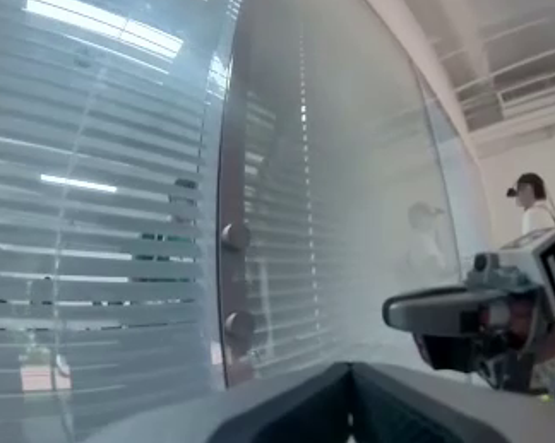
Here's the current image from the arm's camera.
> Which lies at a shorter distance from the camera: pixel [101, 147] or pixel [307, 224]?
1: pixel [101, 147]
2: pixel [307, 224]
1: pixel [101, 147]
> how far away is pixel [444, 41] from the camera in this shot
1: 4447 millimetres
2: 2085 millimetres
2: 2085 millimetres
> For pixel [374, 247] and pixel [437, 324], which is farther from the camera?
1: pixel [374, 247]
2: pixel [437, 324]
1: pixel [374, 247]
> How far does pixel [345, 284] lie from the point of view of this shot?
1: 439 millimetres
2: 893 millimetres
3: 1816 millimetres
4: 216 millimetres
1: 439 millimetres
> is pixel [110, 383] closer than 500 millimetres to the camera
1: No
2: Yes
2: Yes
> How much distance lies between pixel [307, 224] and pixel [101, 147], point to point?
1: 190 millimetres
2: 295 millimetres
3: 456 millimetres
2: 295 millimetres
